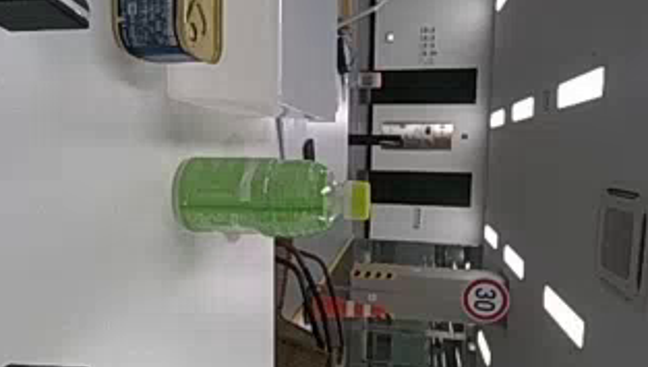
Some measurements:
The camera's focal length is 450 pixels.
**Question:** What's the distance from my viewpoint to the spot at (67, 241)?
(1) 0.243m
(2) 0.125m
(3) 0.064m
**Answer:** 1

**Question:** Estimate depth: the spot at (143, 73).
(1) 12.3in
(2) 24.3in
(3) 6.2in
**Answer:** 1

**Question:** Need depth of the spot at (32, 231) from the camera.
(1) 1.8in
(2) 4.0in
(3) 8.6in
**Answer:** 3

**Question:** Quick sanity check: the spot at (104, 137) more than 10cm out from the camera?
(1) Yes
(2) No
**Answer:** 1

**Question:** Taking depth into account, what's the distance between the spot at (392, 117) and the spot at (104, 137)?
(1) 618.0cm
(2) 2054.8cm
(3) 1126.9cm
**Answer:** 1

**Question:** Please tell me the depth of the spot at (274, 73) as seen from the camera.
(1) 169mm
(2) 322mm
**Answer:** 2

